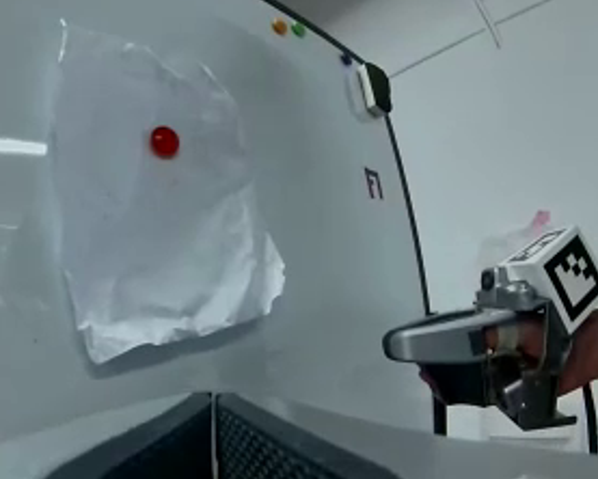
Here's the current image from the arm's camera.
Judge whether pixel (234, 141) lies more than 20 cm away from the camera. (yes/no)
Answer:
Yes
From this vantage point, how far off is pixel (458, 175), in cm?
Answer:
Approx. 129.7 cm
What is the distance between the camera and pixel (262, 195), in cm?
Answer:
Approx. 38.3 cm
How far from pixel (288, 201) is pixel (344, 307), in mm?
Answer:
Approx. 166 mm
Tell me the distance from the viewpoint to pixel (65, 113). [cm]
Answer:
Approx. 22.5 cm
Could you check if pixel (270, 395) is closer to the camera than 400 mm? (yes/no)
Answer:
Yes
